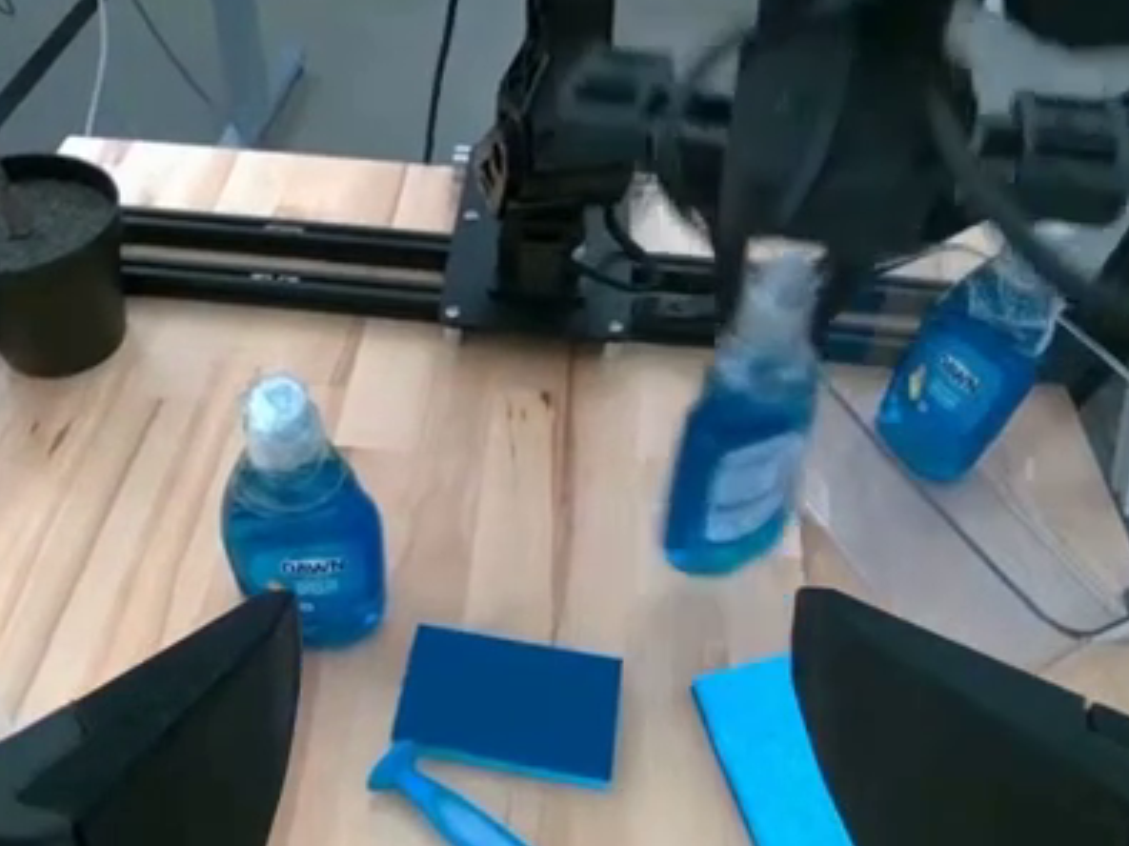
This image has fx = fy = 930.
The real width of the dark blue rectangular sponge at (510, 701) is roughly 6.1 cm.
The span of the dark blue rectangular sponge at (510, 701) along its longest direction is 10.3 cm.
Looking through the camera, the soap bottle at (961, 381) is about 50.6 cm away.
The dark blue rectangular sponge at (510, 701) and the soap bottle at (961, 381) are 30.4 cm apart.
